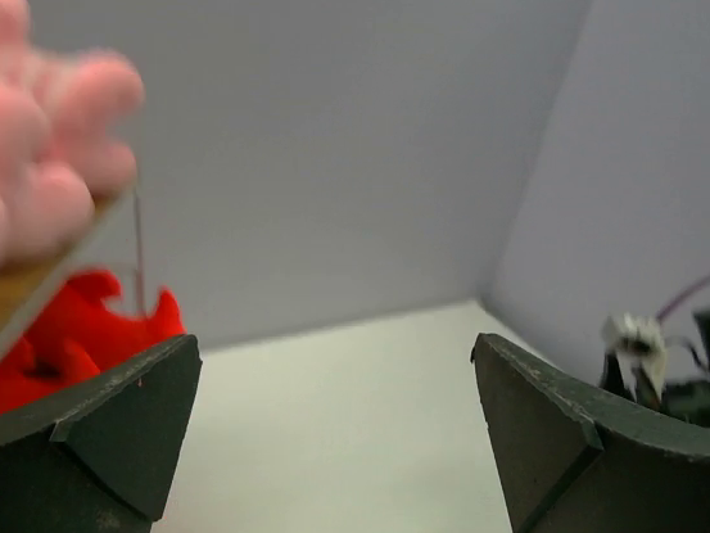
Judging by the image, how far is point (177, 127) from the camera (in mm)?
658

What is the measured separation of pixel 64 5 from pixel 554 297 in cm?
92.9

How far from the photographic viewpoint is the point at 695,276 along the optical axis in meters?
0.80

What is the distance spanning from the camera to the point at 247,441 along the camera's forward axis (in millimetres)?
658

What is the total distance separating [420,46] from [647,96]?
0.39m

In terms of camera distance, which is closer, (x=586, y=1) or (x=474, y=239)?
(x=586, y=1)

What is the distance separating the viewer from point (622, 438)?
0.07 meters

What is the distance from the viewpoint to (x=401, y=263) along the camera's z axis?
99.8cm

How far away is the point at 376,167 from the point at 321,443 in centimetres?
44.9

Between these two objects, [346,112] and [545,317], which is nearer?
[346,112]

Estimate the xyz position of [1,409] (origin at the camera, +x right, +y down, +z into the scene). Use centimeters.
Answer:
(-19.6, 7.9, 27.3)

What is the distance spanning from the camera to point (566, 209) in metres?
0.98

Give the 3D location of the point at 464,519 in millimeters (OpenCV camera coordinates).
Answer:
(138, 320, 618)

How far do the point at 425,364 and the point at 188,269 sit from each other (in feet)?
1.40

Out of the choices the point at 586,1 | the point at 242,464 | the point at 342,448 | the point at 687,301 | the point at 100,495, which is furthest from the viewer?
the point at 586,1

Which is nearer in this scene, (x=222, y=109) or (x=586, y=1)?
(x=222, y=109)

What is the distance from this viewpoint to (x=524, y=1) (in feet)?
2.72

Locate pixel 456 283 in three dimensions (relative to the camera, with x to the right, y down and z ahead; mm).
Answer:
(225, 38, 1114)

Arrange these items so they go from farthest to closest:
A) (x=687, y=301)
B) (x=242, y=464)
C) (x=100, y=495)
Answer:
(x=687, y=301) → (x=242, y=464) → (x=100, y=495)

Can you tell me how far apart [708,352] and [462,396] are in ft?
1.32

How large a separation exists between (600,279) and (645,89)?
1.095ft

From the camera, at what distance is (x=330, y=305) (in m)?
0.96

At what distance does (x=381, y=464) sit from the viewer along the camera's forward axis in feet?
2.19
